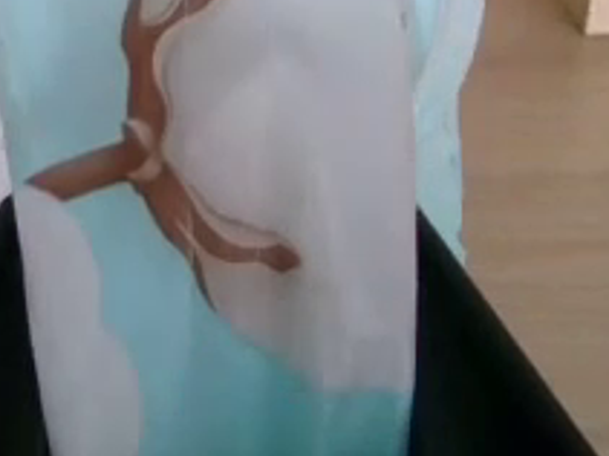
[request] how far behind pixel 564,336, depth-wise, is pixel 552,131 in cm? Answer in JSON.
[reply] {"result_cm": 10.1}
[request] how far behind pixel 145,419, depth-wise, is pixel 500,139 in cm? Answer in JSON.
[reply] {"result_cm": 34.6}
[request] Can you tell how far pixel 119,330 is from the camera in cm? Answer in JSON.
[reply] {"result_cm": 8.0}
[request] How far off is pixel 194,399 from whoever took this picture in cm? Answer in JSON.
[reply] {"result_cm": 8.0}
